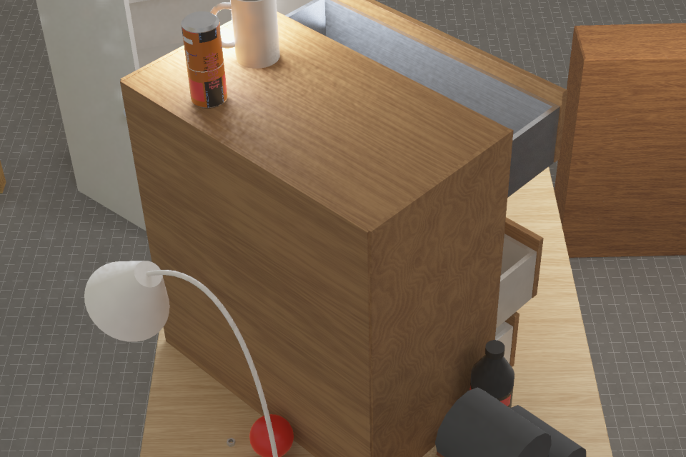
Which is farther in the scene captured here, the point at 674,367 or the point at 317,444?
the point at 674,367

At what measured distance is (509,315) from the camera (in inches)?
77.15

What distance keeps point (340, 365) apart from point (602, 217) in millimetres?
1573

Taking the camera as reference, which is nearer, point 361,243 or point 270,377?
point 361,243

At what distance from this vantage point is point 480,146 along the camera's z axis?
162.7cm

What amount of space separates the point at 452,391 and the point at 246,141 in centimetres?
55.4

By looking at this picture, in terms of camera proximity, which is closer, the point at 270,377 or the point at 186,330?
the point at 270,377

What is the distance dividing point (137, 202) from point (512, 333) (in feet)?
5.120

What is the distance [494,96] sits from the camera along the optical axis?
5.991 ft

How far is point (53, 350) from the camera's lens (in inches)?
118.27

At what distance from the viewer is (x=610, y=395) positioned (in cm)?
284.9

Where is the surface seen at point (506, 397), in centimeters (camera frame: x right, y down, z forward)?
(25.9, 26.7, 187.1)

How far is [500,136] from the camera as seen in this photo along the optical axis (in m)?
1.642

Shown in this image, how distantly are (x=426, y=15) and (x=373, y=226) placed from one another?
2790 millimetres

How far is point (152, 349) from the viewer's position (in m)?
2.998

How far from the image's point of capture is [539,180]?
2.460 meters

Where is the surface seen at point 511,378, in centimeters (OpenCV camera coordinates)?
(26.5, 23.5, 186.0)
